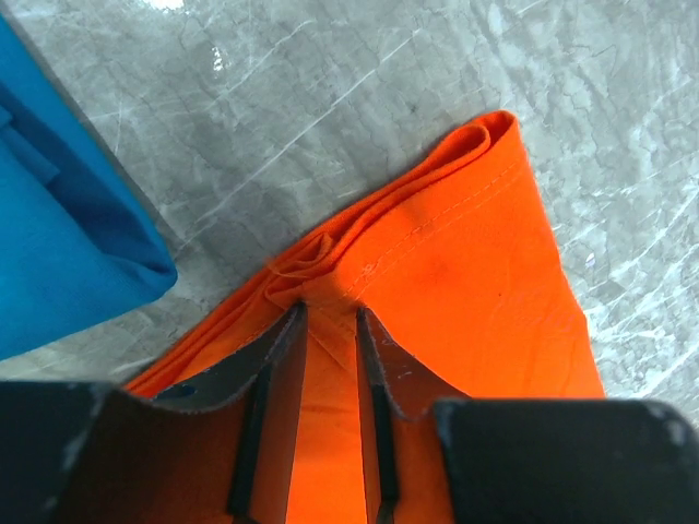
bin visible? No
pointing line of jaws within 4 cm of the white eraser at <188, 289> I can't answer that: there isn't a white eraser in the photo.
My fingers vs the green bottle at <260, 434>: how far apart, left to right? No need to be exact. I don't see any green bottle in this image.
